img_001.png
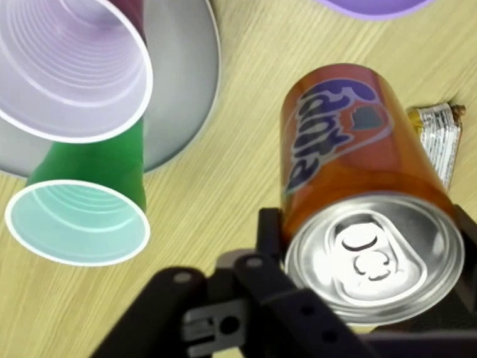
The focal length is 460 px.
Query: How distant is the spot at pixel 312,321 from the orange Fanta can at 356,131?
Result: 8.2 centimetres
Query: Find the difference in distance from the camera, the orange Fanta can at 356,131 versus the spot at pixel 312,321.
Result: 6.5 centimetres
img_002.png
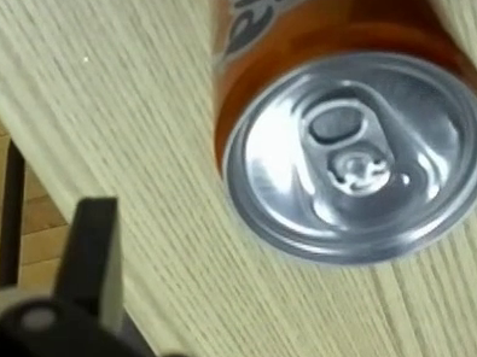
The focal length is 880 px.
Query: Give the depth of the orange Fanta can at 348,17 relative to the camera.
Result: 16.7 centimetres
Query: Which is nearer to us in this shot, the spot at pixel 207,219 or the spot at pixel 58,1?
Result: the spot at pixel 58,1
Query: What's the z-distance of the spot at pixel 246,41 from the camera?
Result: 17.8 centimetres
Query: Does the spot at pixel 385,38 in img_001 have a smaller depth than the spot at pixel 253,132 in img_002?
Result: no
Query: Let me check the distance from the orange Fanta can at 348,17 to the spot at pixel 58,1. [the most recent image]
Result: 12.6 centimetres
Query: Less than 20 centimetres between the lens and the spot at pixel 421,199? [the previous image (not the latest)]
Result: yes
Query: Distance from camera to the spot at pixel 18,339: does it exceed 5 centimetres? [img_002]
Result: yes
